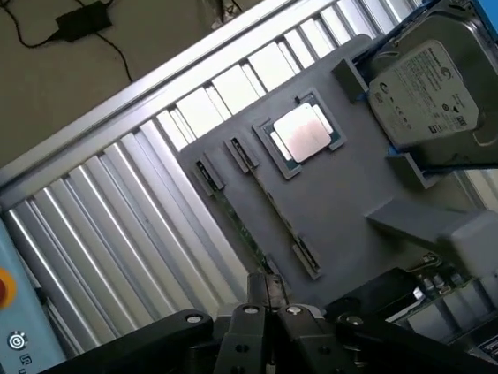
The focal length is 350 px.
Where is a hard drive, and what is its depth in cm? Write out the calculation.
Location: (443, 95)
Edge pixels: (412, 21), (495, 166)
Span in pixels = sqrt((495 - 412)^2 + (166 - 21)^2) = 167 px
Physical span ≈ 10.1 cm
Depth = focal length * physical span / span in pixels = 350 * 10.1 / 167 = 21.2 cm
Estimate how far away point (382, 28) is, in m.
0.320
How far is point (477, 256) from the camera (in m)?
0.182
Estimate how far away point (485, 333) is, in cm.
31.0
